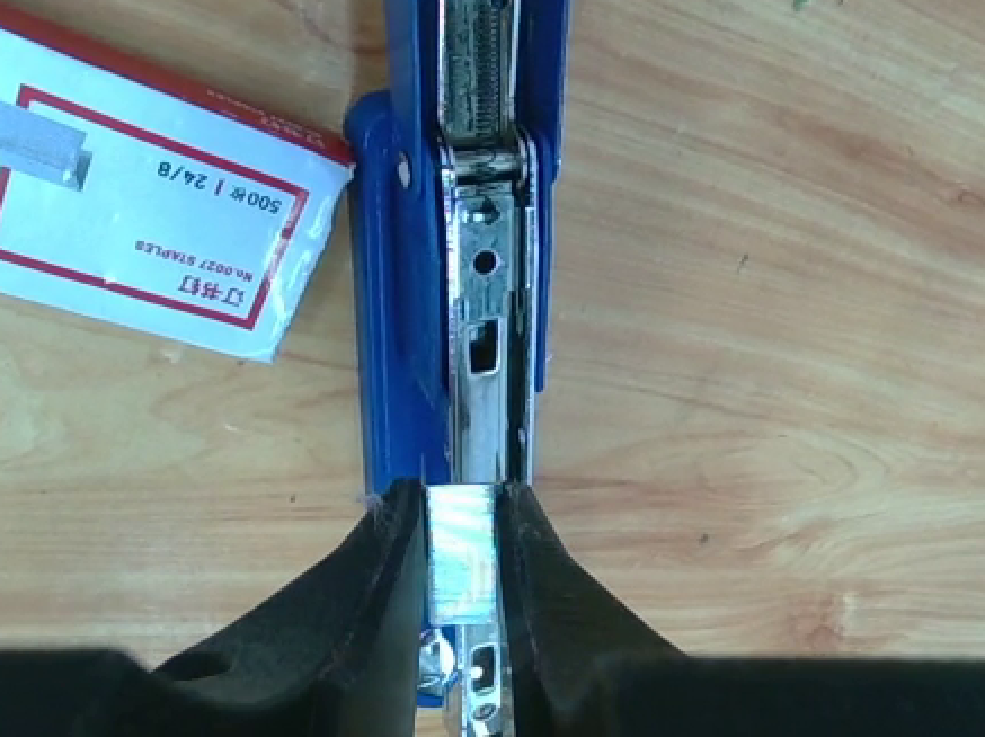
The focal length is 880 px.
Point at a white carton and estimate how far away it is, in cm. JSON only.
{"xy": [14, 156], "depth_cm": 12.4}
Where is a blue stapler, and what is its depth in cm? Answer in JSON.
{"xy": [458, 145], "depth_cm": 13.2}
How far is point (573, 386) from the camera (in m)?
0.20
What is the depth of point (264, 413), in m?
0.17
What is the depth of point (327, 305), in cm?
16.7
